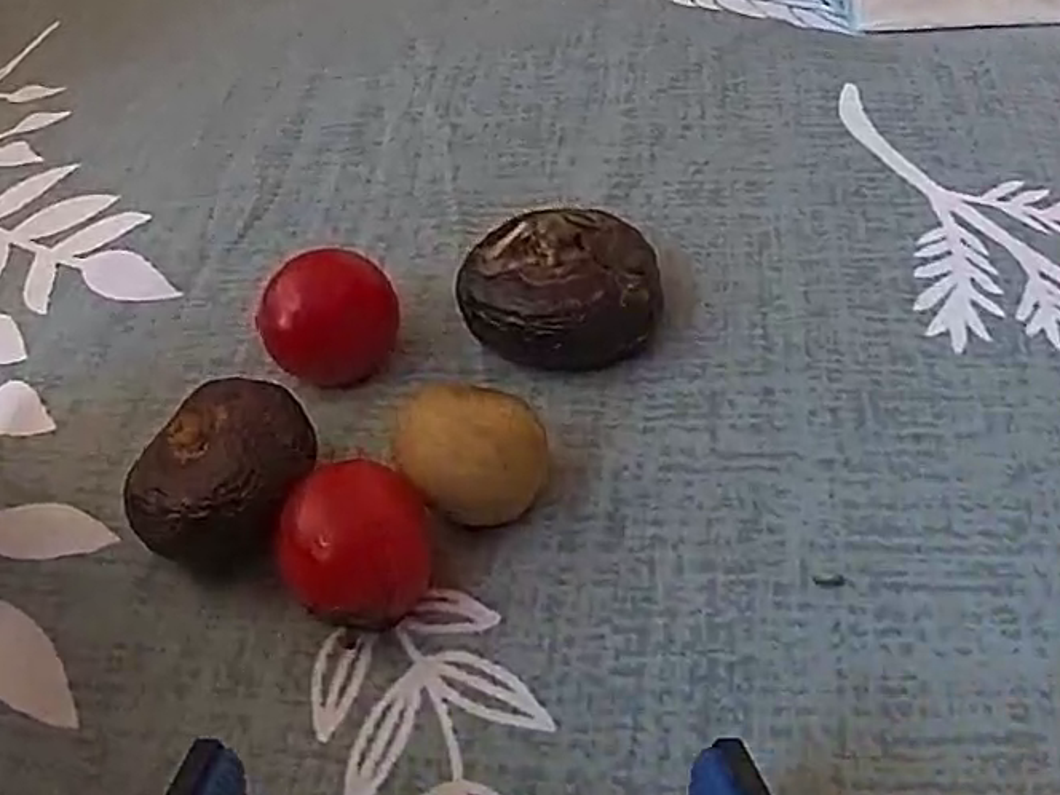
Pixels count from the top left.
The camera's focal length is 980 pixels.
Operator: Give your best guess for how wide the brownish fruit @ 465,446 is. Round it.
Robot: In reality, the brownish fruit @ 465,446 is 1 inch wide.
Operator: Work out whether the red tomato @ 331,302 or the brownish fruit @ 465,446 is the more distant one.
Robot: Out of the red tomato @ 331,302 and the brownish fruit @ 465,446, the one further from the camera is the red tomato.
